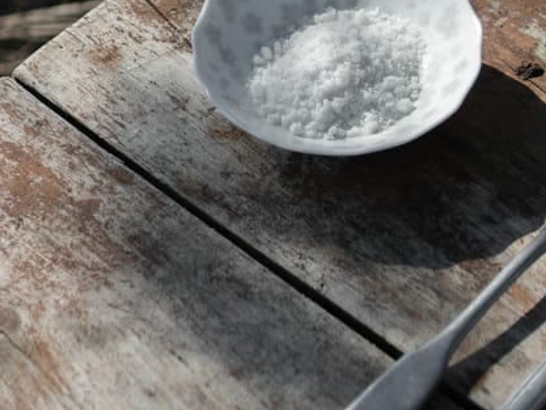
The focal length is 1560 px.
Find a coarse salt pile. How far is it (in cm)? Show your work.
Pixel: (341, 75)
Edges: (252, 97), (423, 54)
Span in pixels = √((423 - 252)² + (97 - 54)²) = 176 px
Real span ≈ 6.5 cm
Depth = focal length × real span / span in pixels = 1560 × 6.5 / 176 = 57.6 cm
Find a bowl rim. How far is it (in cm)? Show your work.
Pixel: (343, 143)
Edges: (193, 62), (481, 59)
Span in pixels = √((481 - 193)² + (62 - 59)²) = 288 px
Real span ≈ 10.2 cm
Depth = focal length × real span / span in pixels = 1560 × 10.2 / 288 = 55.2 cm
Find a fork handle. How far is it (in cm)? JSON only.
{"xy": [426, 363], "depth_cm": 50.6}
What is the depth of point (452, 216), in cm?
55.8
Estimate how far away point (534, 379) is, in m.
0.502
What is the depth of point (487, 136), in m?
0.584
